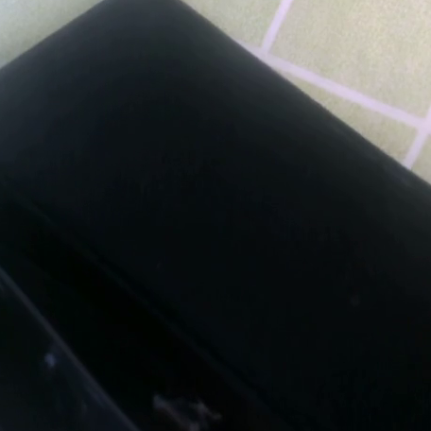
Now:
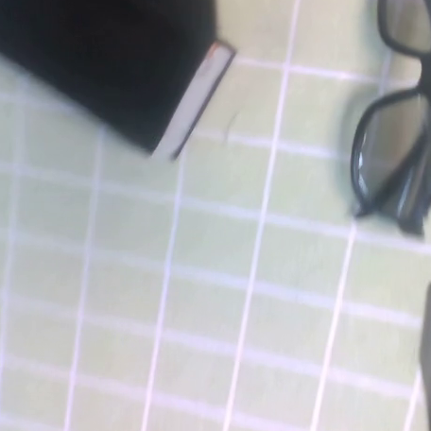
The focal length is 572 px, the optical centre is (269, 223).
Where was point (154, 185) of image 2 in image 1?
out of view
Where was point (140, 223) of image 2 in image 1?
out of view
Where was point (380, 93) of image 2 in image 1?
out of view
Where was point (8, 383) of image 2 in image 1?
out of view
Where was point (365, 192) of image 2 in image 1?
out of view
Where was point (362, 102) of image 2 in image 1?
out of view
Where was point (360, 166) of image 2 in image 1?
out of view
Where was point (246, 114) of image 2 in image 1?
out of view
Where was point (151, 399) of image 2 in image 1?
out of view
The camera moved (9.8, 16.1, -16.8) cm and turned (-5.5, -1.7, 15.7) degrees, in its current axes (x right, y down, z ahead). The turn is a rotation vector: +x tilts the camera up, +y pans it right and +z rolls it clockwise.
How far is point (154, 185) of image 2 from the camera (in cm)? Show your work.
Match in image 1: out of view, so can't triangulate
Depth ≈ 32.3 cm
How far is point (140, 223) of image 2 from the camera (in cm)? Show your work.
Match in image 1: out of view, so can't triangulate
Depth ≈ 32.7 cm
